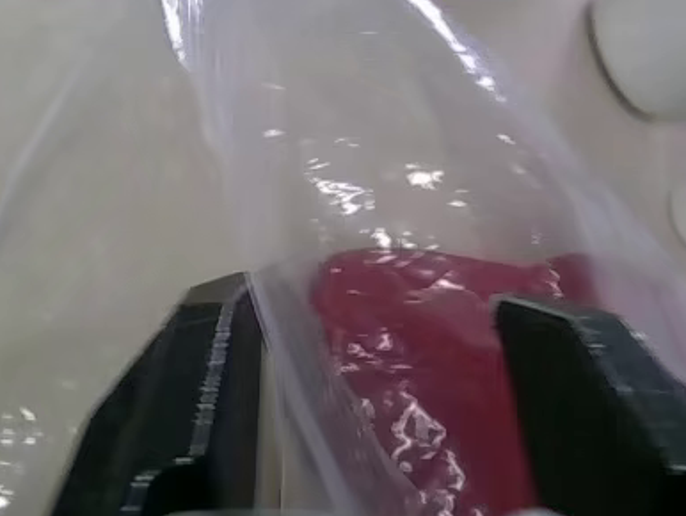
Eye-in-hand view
depth reading for pixel (589, 394) ... 7.5 centimeters.
pixel (649, 381) distance to camera ... 7.2 centimeters.
pixel (523, 333) to pixel (180, 403) dist ... 4.9 centimeters.
